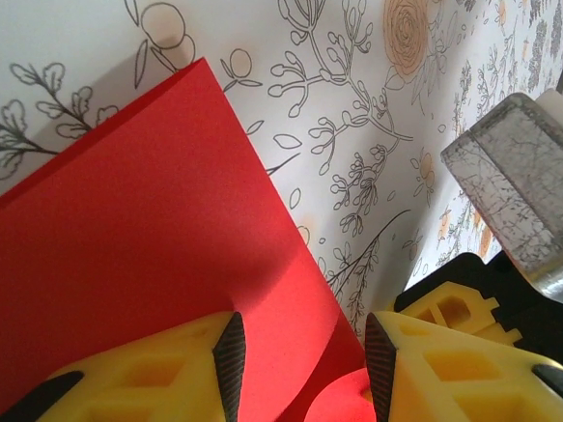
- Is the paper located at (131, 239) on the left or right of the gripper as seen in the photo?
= left
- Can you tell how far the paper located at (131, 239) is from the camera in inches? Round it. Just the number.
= 3
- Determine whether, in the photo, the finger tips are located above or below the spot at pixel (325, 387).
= above
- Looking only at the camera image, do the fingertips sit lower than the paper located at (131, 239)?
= yes
